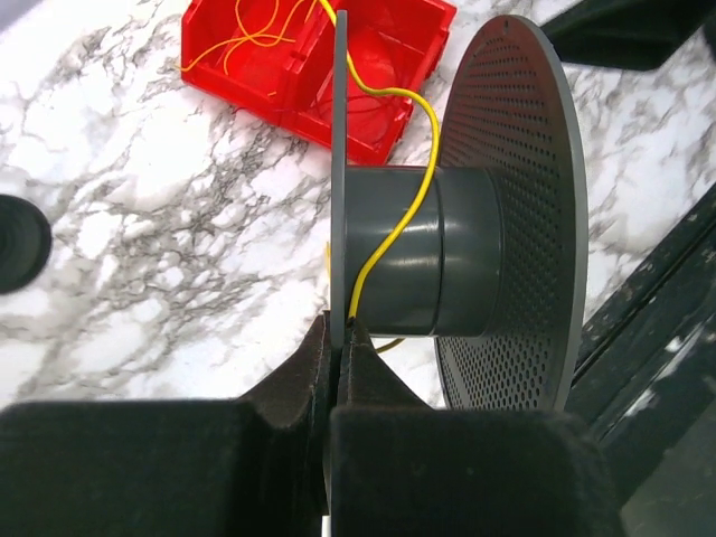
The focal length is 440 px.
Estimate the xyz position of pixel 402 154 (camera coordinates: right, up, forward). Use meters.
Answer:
(0.047, 0.137, 0.504)

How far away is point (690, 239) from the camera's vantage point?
50.7 centimetres

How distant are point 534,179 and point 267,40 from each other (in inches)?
18.69

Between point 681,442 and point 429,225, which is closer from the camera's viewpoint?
point 429,225

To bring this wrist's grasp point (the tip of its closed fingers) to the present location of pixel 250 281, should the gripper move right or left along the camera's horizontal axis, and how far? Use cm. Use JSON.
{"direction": "left", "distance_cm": 11.5}

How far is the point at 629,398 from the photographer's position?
1.580 feet

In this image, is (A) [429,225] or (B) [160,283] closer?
(A) [429,225]

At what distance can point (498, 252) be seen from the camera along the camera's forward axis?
15.7 cm

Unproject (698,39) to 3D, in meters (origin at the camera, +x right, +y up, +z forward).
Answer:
(0.416, 0.289, 0.536)

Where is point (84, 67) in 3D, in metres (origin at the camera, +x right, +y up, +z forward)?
(-0.320, 0.239, 0.502)

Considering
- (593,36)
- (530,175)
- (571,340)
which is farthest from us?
(593,36)

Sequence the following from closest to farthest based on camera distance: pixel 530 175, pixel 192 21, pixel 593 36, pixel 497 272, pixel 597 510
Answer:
1. pixel 597 510
2. pixel 530 175
3. pixel 497 272
4. pixel 593 36
5. pixel 192 21

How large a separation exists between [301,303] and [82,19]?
16.66 inches

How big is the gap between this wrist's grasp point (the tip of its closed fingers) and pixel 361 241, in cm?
3.3

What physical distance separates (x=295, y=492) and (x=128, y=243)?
49.2 centimetres

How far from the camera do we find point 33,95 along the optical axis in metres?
0.495

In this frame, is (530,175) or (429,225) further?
(429,225)

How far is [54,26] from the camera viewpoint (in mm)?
506

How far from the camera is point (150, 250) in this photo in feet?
1.576

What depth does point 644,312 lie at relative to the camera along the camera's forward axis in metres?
0.496

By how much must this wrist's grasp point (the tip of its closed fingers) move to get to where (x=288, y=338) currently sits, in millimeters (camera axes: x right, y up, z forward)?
(-73, -51, 326)

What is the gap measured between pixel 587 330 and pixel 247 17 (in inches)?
20.91

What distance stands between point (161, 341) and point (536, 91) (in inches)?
17.68

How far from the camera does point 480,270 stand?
15.8 centimetres

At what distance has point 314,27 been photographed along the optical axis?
433 millimetres

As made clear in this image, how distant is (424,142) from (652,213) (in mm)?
280

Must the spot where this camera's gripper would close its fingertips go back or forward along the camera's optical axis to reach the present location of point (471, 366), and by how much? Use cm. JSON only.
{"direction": "forward", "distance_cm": 3.1}
